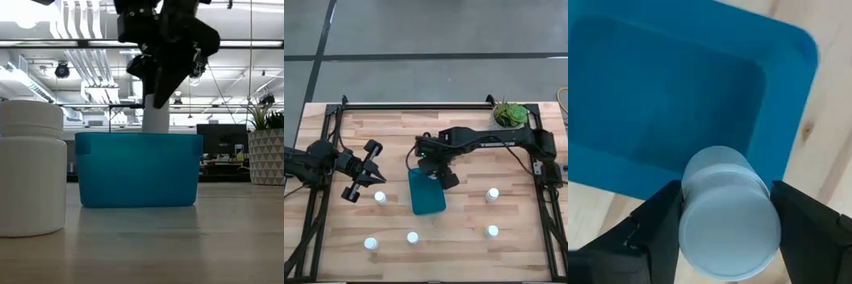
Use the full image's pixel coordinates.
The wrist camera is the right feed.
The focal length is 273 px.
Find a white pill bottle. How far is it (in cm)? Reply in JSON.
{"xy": [727, 209], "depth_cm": 9.0}
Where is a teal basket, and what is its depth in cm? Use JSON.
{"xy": [641, 100], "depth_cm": 22.1}
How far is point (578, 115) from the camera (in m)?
0.218
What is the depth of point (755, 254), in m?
0.092
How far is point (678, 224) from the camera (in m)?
0.087
